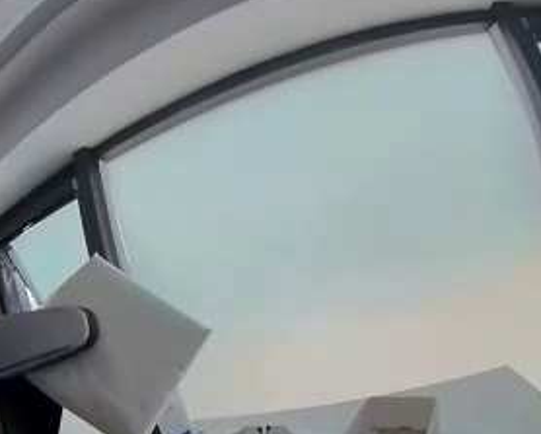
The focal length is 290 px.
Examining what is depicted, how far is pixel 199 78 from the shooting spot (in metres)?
0.990

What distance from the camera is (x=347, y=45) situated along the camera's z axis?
0.945 meters

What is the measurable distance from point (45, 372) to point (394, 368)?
3.234ft

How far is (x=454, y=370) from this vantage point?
2.606ft

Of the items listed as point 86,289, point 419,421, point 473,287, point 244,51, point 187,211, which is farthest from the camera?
point 187,211

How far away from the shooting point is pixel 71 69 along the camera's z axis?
85.2 cm

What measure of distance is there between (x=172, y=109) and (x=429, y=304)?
1107 millimetres

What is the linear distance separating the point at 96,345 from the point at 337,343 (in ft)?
2.912

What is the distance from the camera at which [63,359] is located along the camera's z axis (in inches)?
5.25

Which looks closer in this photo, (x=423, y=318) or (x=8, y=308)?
(x=423, y=318)

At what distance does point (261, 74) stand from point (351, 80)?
298 mm

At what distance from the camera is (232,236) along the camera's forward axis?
3.348ft

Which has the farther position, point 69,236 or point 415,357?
point 69,236

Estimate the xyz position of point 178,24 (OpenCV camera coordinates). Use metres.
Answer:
(-0.244, -0.536, 0.761)

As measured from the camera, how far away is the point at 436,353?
2.683 feet

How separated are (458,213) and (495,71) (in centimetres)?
54.5

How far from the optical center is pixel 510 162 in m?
0.841

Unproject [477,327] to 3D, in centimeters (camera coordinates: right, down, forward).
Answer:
(68.3, 32.8, 79.8)

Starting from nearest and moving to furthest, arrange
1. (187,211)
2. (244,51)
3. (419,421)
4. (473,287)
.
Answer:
(419,421) → (473,287) → (244,51) → (187,211)

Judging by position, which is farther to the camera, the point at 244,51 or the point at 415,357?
the point at 244,51

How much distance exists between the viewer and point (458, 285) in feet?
2.734

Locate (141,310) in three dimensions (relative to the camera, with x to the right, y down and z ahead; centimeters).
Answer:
(-8.1, 5.5, 16.7)

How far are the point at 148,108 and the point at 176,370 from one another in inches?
42.89
